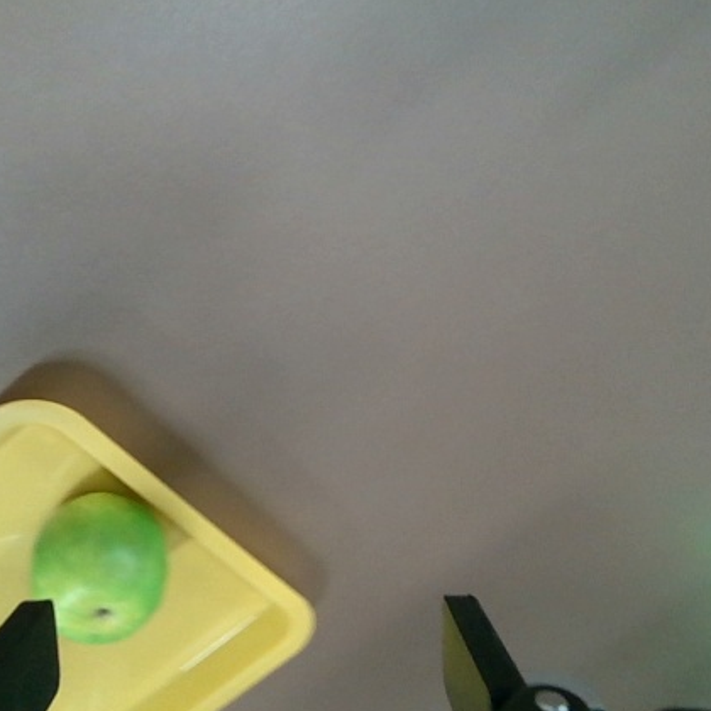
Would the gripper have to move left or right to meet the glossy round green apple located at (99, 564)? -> Looks like left.
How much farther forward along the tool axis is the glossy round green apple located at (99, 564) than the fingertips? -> Approx. 18.1 cm.
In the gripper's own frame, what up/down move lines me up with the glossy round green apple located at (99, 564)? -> Go 6.5 cm down.
